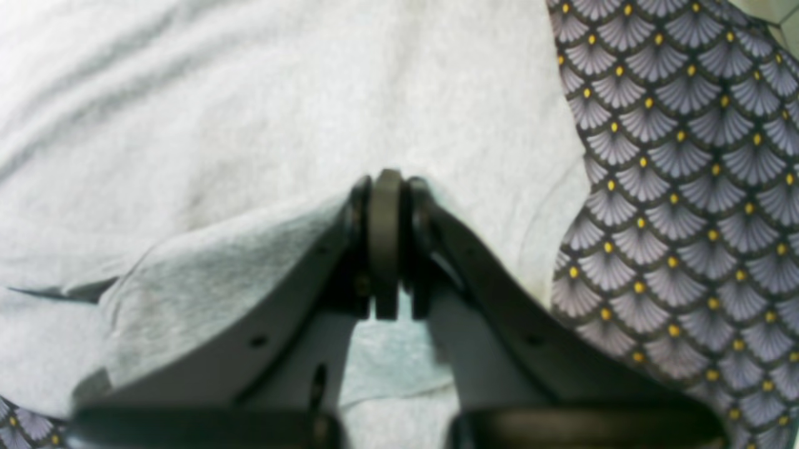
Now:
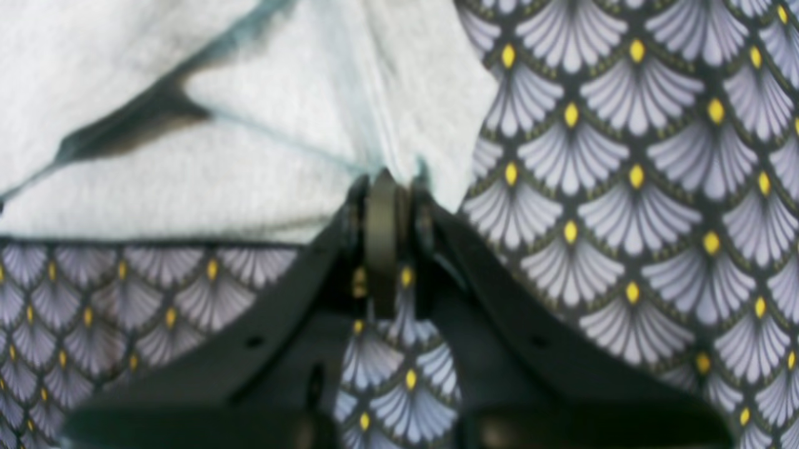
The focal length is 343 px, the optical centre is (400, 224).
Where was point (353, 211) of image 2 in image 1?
on the gripper
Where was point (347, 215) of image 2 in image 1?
on the gripper
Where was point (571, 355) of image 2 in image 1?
on the gripper
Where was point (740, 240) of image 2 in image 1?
out of view
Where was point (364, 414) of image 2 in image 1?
out of view
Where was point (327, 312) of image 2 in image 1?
on the gripper
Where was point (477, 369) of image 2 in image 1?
on the gripper
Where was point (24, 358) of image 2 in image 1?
out of view
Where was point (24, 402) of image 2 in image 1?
out of view
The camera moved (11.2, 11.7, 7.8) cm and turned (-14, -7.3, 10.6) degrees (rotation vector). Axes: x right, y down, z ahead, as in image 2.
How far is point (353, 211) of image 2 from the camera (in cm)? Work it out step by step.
In image 1: it moves with the camera, so can't triangulate
Depth by eye ≈ 9.6 cm
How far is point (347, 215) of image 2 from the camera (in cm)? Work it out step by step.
In image 1: it moves with the camera, so can't triangulate
Depth by eye ≈ 9.5 cm
